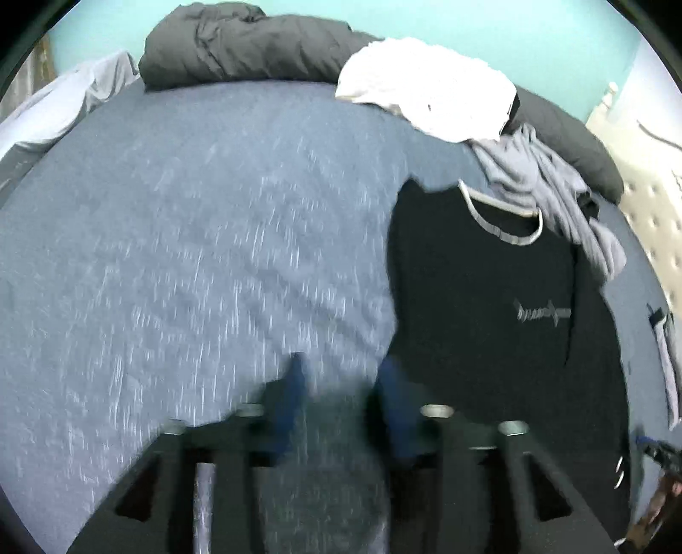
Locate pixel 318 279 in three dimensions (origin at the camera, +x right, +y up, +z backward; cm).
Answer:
(-1.9, 0.8, -20.8)

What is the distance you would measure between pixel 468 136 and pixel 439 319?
1.561ft

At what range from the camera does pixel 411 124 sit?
1.417 ft

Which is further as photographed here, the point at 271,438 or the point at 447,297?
the point at 447,297

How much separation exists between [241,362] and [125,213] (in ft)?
0.713

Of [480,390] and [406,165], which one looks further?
[406,165]

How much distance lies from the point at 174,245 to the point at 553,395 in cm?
39.0

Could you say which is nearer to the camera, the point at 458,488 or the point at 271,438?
the point at 458,488

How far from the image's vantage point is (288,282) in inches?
7.90

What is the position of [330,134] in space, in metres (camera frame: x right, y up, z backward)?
(-0.017, 0.231, -0.343)

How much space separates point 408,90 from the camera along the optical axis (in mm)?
432

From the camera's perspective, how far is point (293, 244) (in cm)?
22.2

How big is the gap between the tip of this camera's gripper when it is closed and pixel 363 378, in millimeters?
52

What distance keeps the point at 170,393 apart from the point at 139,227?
0.557ft

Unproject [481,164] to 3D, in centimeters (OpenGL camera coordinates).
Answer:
(26.2, 23.6, -40.4)

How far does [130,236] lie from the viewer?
0.192 m

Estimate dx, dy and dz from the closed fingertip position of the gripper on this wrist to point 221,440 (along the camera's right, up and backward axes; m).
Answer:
(-0.036, -0.011, 0.067)

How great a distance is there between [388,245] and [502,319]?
0.132 m

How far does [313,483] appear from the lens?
0.132m

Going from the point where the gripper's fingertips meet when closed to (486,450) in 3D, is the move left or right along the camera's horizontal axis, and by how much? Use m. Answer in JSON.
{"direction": "right", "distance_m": 0.043}

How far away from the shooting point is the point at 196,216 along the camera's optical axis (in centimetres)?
21.9

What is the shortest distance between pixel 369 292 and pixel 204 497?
195 millimetres

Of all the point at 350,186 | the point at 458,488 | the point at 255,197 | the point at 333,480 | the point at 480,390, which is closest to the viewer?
the point at 458,488

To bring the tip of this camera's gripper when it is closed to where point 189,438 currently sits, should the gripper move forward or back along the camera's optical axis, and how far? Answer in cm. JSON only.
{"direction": "back", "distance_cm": 6.7}

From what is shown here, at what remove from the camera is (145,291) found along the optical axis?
17.0 cm

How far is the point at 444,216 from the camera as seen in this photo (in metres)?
0.267

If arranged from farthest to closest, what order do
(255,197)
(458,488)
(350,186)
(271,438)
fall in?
(350,186), (255,197), (271,438), (458,488)
